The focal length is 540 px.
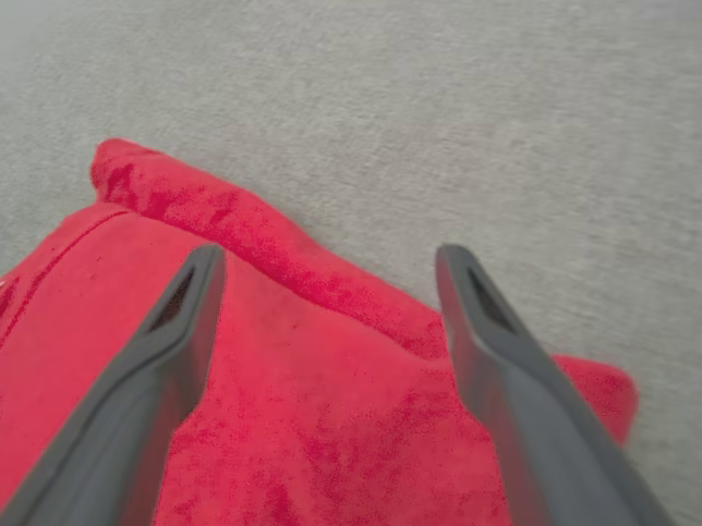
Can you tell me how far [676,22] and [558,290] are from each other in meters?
0.141

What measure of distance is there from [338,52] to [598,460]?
0.818 ft

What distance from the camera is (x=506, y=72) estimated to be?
9.29 inches

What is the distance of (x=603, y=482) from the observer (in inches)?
2.51

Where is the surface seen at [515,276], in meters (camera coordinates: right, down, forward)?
(0.056, 0.004, 0.188)

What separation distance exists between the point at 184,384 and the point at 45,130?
30.2 centimetres

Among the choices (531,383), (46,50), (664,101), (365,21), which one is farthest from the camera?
(46,50)

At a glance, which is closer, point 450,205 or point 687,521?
point 687,521

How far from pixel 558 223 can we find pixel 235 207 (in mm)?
122

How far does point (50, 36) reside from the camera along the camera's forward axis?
38.2 cm

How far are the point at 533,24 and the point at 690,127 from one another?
0.089 meters

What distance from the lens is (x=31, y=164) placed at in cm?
30.1

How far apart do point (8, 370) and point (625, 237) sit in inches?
8.29

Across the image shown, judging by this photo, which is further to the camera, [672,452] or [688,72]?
[688,72]

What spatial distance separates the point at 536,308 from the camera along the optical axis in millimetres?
181

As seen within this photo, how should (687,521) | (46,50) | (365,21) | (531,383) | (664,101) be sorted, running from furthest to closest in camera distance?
(46,50)
(365,21)
(664,101)
(687,521)
(531,383)

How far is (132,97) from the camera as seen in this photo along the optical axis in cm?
30.4

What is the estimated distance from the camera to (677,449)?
15.4cm

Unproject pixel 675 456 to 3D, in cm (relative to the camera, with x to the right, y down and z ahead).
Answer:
(9.0, 5.4, 15.3)

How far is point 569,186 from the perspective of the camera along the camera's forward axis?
199 millimetres

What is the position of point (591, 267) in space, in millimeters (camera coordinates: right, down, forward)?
(80, 1, 182)

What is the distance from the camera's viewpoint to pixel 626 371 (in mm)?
165

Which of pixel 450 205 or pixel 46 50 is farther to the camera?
pixel 46 50
